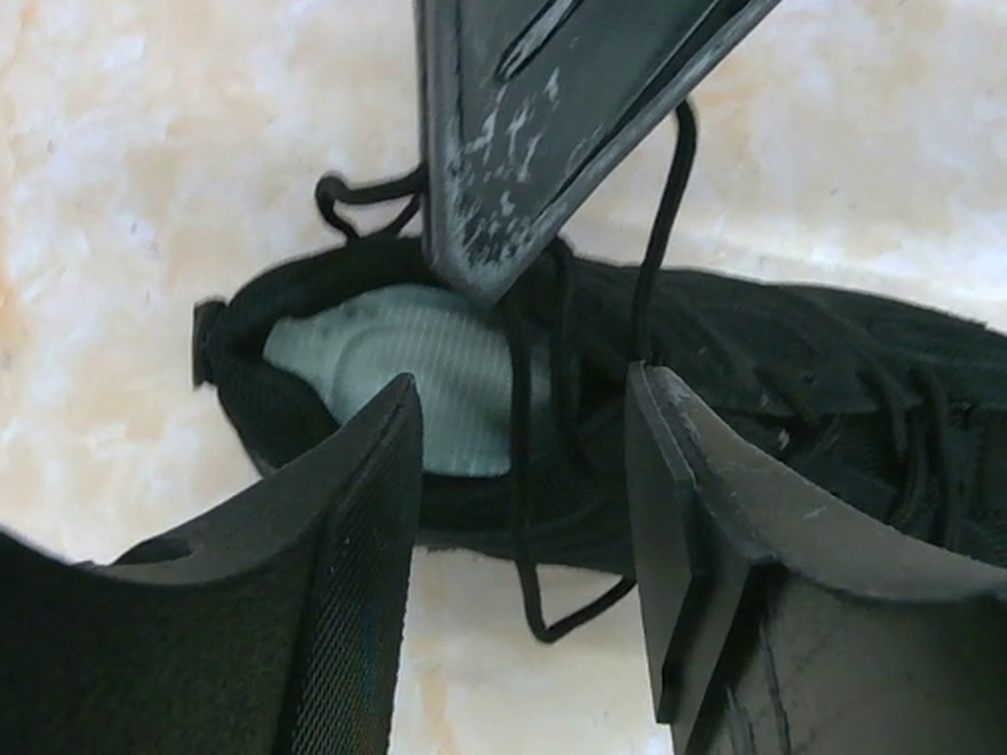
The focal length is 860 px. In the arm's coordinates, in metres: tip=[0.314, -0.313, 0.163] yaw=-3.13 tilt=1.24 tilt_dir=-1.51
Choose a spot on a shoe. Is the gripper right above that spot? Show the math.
Shoe: pixel (948, 423)
Where the gripper would land: (560, 442)
Gap right in the picture ≈ 0.093 m
Gap up in the picture ≈ 0.008 m
Picture right, in the arm's axes = (cos(yaw), sin(yaw)) = (cos(-3.13), sin(-3.13)) = (-1.000, -0.012)
Picture up, in the arm's axes = (-sin(yaw), cos(yaw)) = (0.012, -1.000)
Move = gap right × picture right + gap up × picture up = 0.093 × (-1.000, -0.012) + 0.008 × (0.012, -1.000) = (-0.093, -0.009) m
New position = tip + move = (0.314, -0.313) + (-0.093, -0.009) = (0.221, -0.322) m
Distance to move = √((-0.093)² + (-0.009)²) = 0.093 m
Lined up (within 0.02 m)? 0.093 ≥ 0.02, so no
